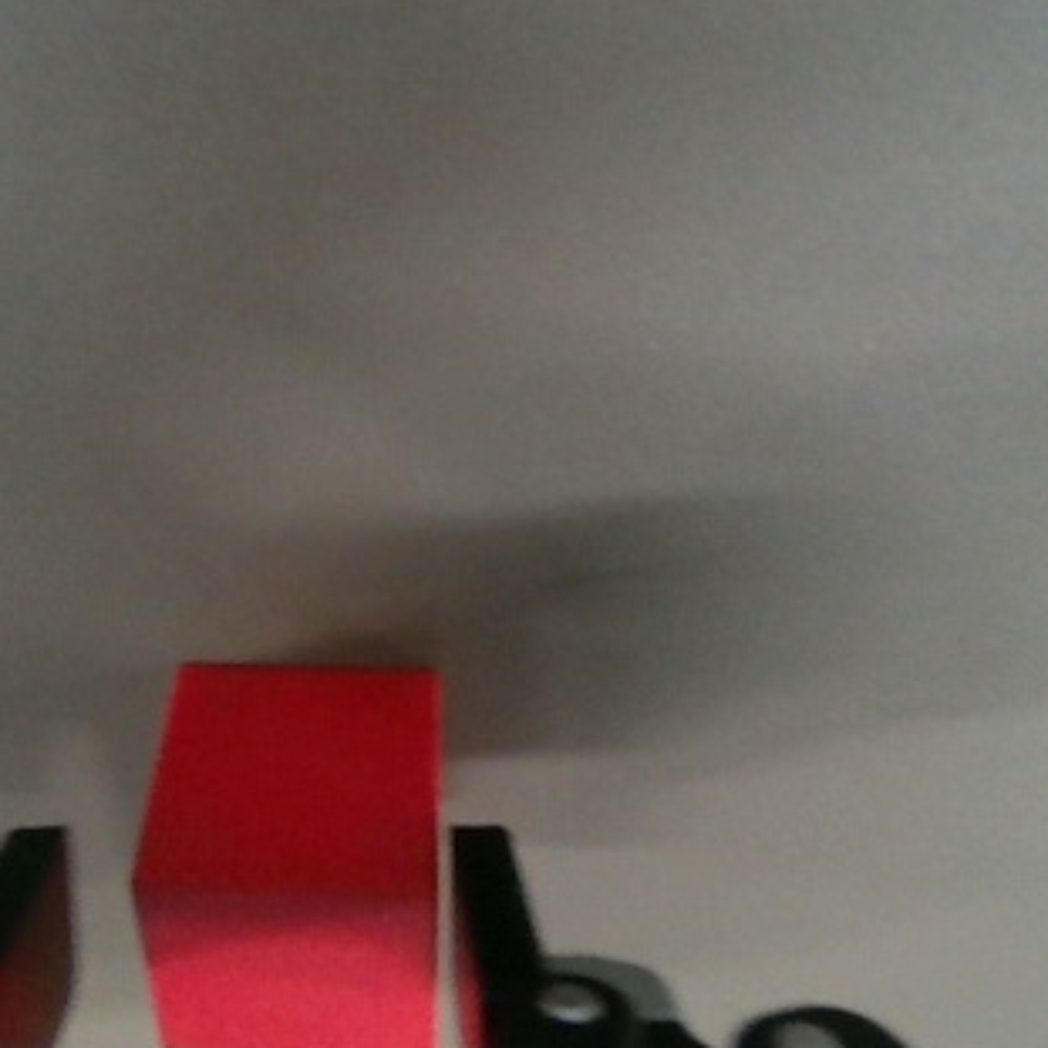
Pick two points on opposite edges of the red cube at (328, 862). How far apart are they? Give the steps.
Real span ≈ 3.2 cm
Edges: (136, 862), (439, 862)
Span in the image = 439 - 136 = 303 px
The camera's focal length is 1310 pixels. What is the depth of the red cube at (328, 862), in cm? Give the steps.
Depth = focal length * real span / span in the image = 1310 * 3.2 / 303 = 13.8 cm
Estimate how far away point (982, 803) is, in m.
0.176
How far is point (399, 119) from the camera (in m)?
0.128
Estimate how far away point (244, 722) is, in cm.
15.7
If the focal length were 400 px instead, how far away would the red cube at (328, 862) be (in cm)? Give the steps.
Depth = focal length * real span / span in the image = 400 * 3.2 / 303 = 4.2 cm
